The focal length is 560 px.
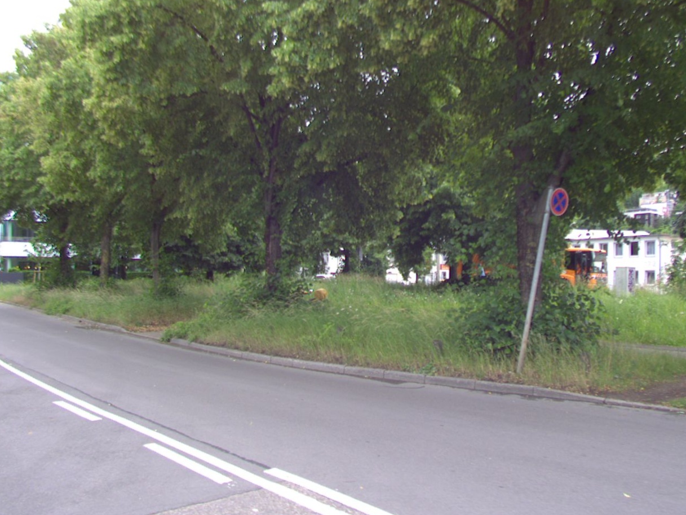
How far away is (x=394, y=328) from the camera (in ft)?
38.0

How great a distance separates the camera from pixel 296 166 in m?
15.0

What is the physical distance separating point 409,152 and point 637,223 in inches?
223

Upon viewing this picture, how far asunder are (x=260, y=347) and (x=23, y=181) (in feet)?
63.5

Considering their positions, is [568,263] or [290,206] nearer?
[568,263]

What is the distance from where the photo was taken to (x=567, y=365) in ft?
28.0

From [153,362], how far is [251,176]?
5678 millimetres

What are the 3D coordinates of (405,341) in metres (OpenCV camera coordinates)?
(1.12, 1.46, 10.00)

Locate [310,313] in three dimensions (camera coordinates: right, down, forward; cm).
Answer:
(-73, 126, 1299)

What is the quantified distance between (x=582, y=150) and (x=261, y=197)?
28.7 feet

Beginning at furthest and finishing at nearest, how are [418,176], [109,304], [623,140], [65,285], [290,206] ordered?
1. [65,285]
2. [109,304]
3. [418,176]
4. [290,206]
5. [623,140]

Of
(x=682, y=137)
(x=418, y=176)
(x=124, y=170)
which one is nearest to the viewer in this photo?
(x=682, y=137)

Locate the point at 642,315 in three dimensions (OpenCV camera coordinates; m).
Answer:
(9.20, 1.73, 17.00)

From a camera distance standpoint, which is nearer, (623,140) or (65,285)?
(623,140)

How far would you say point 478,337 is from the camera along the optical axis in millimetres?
10017

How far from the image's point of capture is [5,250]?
189ft

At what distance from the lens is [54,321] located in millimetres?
25872

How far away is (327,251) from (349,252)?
1.76 meters

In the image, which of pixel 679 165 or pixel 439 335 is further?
pixel 679 165

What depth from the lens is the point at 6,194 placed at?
26941 millimetres

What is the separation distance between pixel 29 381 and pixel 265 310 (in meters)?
5.50

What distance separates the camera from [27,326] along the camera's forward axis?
22.7 metres

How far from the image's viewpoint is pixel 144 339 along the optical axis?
57.0 ft
